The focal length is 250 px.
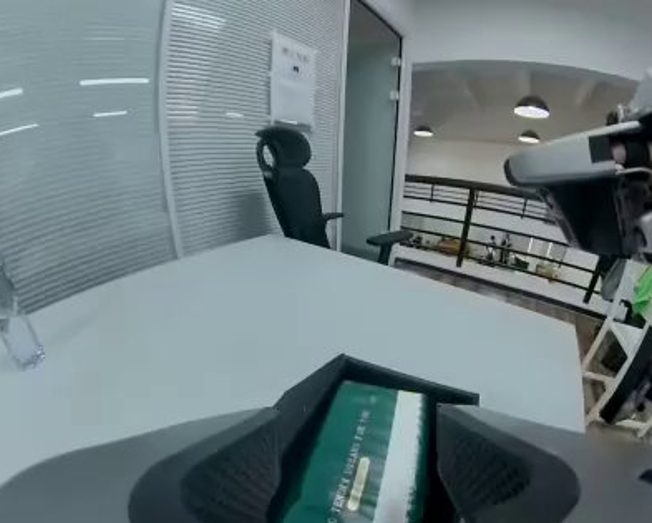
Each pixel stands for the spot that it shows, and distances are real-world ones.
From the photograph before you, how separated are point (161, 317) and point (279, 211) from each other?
81.8 cm

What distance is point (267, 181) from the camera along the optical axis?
113.1 cm

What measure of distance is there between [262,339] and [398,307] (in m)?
0.261

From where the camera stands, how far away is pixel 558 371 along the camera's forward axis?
0.265 m

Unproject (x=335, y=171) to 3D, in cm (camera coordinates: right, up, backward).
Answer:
(5.8, 59.6, -163.9)

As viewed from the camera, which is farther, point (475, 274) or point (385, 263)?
point (475, 274)

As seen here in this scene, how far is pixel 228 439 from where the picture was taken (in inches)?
2.36

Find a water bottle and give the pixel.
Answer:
[5,306]

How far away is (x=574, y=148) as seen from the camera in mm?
121

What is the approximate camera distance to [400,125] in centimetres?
218.1

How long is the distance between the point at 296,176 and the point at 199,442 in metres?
0.885

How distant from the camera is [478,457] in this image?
0.053 meters

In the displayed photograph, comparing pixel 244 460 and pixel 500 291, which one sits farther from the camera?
pixel 500 291

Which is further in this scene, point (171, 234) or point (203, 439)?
point (171, 234)

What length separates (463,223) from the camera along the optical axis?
2.210 m

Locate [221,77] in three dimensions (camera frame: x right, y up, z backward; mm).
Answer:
(-465, 795, -952)

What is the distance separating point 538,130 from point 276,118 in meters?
3.651

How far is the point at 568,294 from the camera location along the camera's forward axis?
1.725 m
